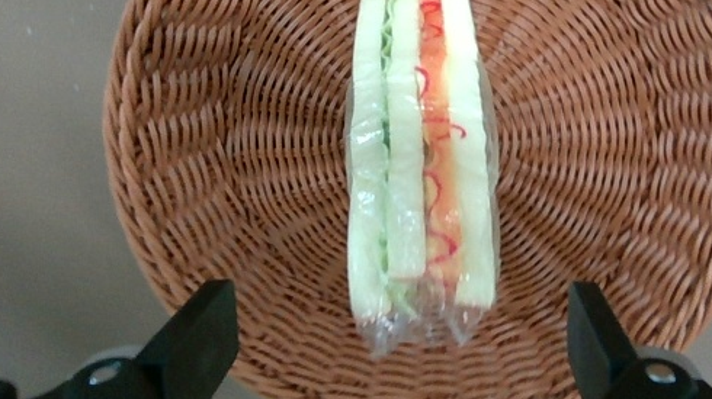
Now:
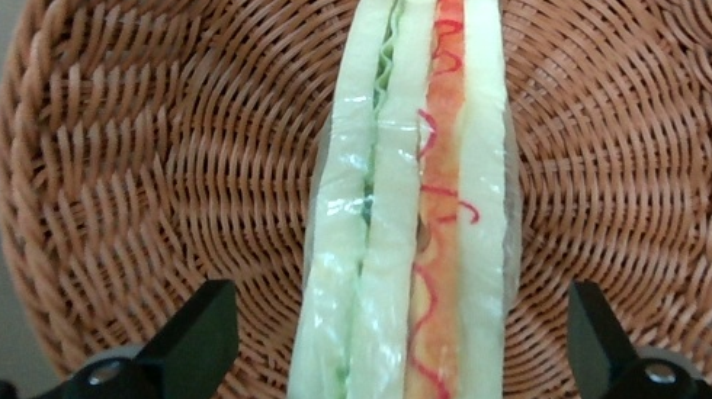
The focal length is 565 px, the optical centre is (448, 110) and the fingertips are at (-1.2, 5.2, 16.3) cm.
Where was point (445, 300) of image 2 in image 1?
[447, 186]
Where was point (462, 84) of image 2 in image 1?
[444, 44]
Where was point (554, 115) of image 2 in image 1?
[522, 66]
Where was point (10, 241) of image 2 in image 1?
[122, 208]
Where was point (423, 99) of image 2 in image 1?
[417, 58]
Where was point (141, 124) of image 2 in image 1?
[205, 115]
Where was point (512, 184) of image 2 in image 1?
[487, 110]
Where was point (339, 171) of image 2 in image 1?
[363, 115]
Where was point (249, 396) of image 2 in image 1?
[312, 323]
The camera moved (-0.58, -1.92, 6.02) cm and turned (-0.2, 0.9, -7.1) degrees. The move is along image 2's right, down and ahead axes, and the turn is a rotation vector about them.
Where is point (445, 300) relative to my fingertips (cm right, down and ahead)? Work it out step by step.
In image 1: (447, 186)
Lens distortion: small
With the camera's turn undone = (447, 186) rotated by (0.2, -0.9, 7.1) degrees = (429, 183)
Disparity in y = 183 - 300 = -117 px
Pixels from centre = 183 - 110 = 73 px
Depth = (focal length * move down - pixels from centre * move ahead) / disparity = (565 * (-1.92) - 73 * 6.02) / (-117) = (-1084.8 - 439.46) / (-117) = -1524.26 / (-117) = 13.0 cm
Right of the camera = (x - centre x) * depth / focal length = (445 - 448) * 13.0 / 565 = -0.1 cm
Down from the camera = (y - centre y) * depth / focal length = (300 - 110) * 13.0 / 565 = 4.4 cm
From the fingertips = (right, down, depth) - fingertips = (-0.1, 4.4, 13.0) - (-1.2, 5.2, 16.3) = (1.1, -0.8, -3.3) cm
Between the fingers? maybe
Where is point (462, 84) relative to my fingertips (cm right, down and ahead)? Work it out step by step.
In image 1: (444, 44)
Lens distortion: small
With the camera's turn undone = (444, 44) rotated by (0.2, -0.9, 7.1) degrees = (443, 41)
Disparity in y = 41 - 84 = -43 px
Pixels from centre = 41 - 110 = -69 px
Depth = (focal length * move down - pixels from centre * move ahead) / disparity = (565 * (-1.92) - (-69) * 6.02) / (-43) = (-1084.8 - (-415.38)) / (-43) = -669.42 / (-43) = 15.6 cm
Right of the camera = (x - centre x) * depth / focal length = (462 - 448) * 15.6 / 565 = 0.4 cm
Down from the camera = (y - centre y) * depth / focal length = (84 - 110) * 15.6 / 565 = -0.7 cm
From the fingertips = (right, down, depth) - fingertips = (0.4, -0.7, 15.6) - (-1.2, 5.2, 16.3) = (1.6, -5.9, -0.7) cm
Between the fingers? no
